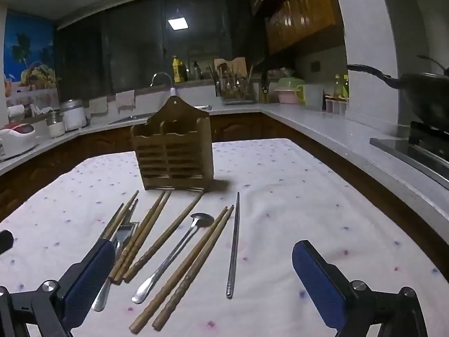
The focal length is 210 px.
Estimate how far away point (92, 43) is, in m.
1.78
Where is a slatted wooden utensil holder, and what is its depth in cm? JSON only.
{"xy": [172, 145], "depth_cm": 38.1}
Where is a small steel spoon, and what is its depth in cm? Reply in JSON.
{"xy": [201, 220], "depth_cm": 30.9}
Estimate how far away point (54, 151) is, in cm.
118.5
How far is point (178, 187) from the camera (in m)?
0.42
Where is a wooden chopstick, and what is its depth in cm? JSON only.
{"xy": [142, 319], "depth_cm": 16.3}
